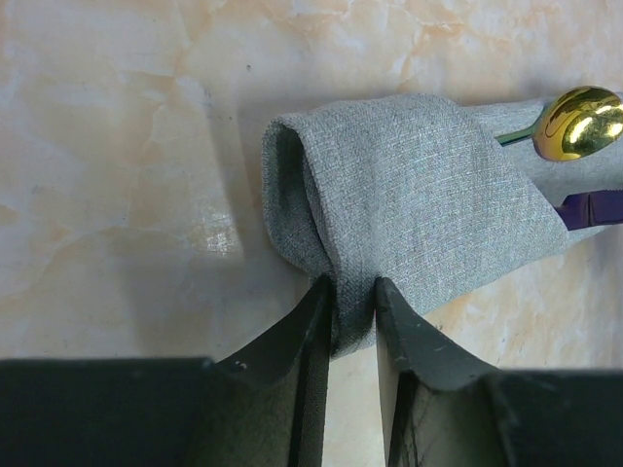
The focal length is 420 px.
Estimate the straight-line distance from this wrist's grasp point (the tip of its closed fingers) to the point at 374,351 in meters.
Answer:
0.044

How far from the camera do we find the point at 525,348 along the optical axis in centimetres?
25.7

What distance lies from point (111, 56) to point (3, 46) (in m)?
0.021

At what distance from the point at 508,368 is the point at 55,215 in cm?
24.2

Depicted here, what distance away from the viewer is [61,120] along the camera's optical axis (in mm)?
108

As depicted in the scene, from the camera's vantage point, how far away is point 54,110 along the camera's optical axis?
0.107m

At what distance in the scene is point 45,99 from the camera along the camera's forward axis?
0.348 ft

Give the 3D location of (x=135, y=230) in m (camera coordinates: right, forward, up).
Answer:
(-0.048, 0.120, 0.001)

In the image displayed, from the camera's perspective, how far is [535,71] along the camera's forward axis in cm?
23.3

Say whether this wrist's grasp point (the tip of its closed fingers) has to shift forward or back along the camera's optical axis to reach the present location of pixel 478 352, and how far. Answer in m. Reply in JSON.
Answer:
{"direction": "forward", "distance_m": 0.078}

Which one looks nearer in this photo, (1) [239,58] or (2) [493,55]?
(1) [239,58]

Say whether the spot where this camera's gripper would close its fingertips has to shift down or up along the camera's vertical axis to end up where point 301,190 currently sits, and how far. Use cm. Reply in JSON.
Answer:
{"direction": "up", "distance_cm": 3.3}

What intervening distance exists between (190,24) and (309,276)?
8.5 cm

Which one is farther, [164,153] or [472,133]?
[472,133]

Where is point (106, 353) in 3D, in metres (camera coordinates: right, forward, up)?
(-0.055, 0.119, -0.033)

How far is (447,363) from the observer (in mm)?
74

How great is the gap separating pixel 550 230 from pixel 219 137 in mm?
147

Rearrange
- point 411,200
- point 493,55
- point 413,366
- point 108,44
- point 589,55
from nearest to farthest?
point 413,366
point 108,44
point 411,200
point 493,55
point 589,55

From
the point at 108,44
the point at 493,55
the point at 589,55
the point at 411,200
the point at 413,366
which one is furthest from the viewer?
the point at 589,55

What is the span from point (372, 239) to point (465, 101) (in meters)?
0.107

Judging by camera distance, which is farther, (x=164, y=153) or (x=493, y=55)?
(x=493, y=55)

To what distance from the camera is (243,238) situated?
0.138m

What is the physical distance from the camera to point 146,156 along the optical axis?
4.71 inches

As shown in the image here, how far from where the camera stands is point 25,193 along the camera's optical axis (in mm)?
106

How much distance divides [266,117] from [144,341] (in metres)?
0.077

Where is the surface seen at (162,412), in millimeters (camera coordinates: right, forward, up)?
(-11, 32, -13)

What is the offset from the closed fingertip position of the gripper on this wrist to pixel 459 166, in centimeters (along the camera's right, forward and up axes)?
(4.0, 0.3, 4.4)
